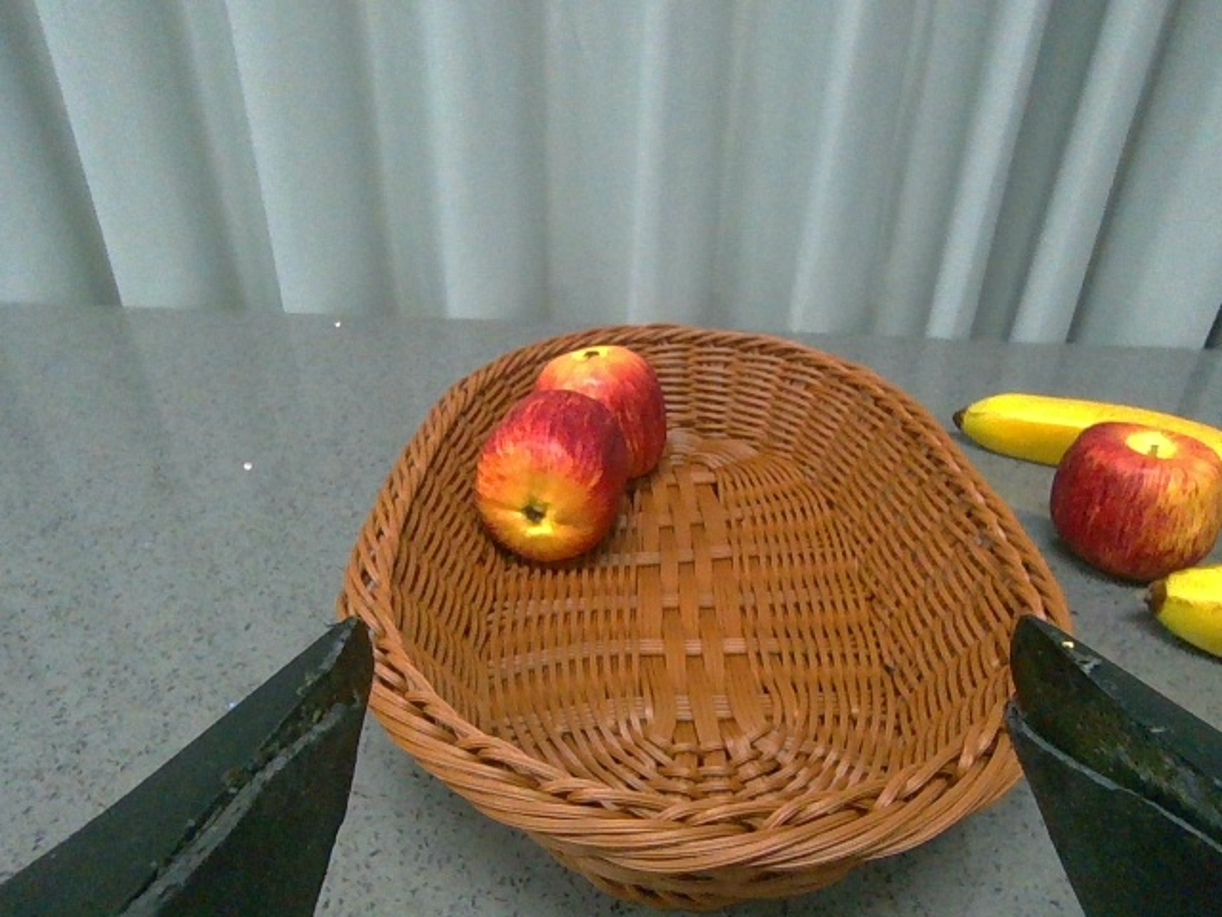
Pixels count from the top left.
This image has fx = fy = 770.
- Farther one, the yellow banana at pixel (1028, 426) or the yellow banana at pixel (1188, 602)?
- the yellow banana at pixel (1028, 426)
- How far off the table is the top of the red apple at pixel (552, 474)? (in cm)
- approximately 7.9 cm
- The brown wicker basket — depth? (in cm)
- approximately 28.0 cm
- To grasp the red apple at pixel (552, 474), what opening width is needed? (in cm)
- approximately 6.2 cm
